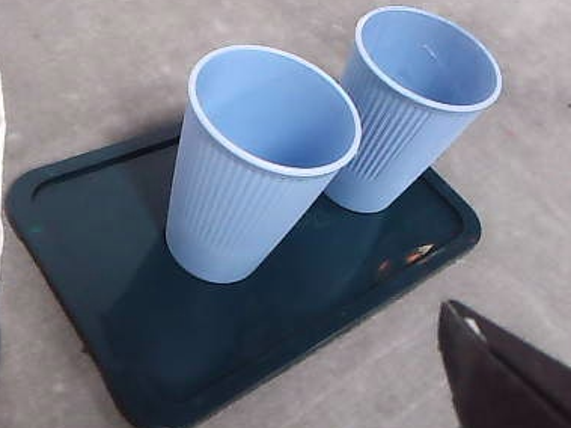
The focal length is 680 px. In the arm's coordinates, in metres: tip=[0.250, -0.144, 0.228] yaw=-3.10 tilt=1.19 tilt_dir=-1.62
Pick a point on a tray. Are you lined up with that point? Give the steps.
Tray: at (181, 344)
Going straight down, the gripper lands: below the picture
Offset right in the picture ~ 0.021 m
Offset up in the picture ~ 0.118 m
Picture right, in the arm's axes = (cos(yaw), sin(yaw)) = (cos(-3.10), sin(-3.10)) = (-0.999, -0.042)
Picture up, in the arm's axes = (-sin(yaw), cos(yaw)) = (0.042, -0.999)
Move = offset right * picture right + offset up * picture up = 0.021 * (-0.999, -0.042) + 0.118 * (0.042, -0.999) = (-0.016, -0.119) m
Goal = tip + move = (0.250, -0.144) + (-0.016, -0.119) = (0.234, -0.263) m
Length of the move = sqrt((-0.016)**2 + (-0.119)**2) = 0.120 m
Lined up (within 0.02 m)? 0.120 >= 0.02, so no
